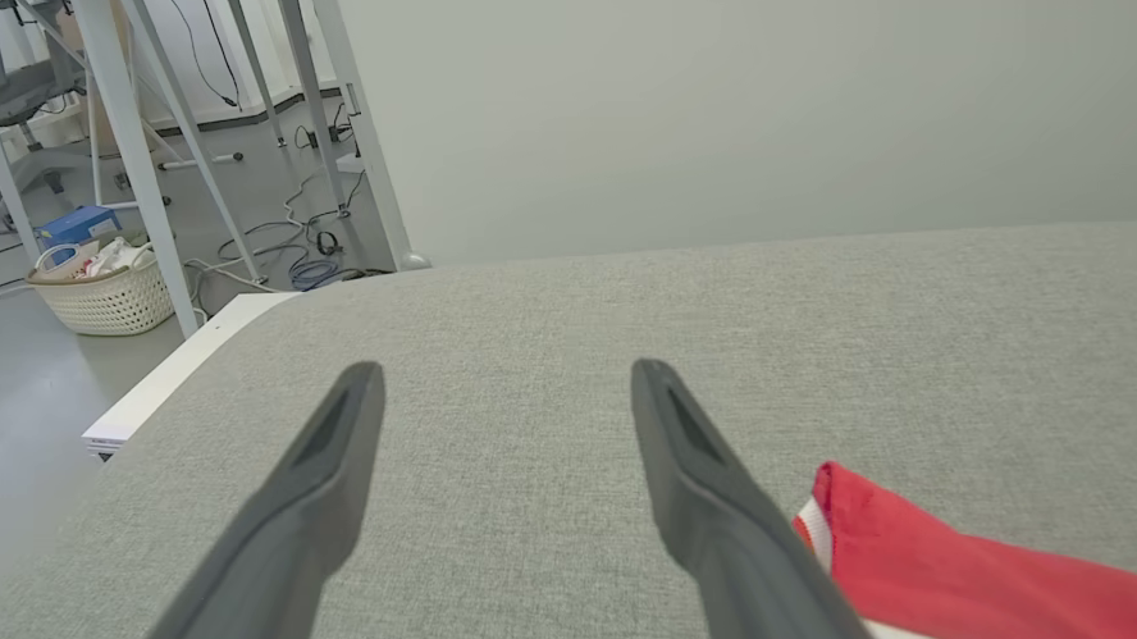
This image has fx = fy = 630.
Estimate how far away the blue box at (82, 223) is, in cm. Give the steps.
True size: about 19.6 cm
Edge pixels: (37, 240), (114, 213)
Apparent size = sqrt((114 - 37)^2 + (240 - 213)^2) = 82 px
Distance = focal length * true size / apparent size = 630 * 19.6 / 82 = 150.6 cm
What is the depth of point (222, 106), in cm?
272.6
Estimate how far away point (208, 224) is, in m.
1.99
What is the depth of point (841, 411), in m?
0.27
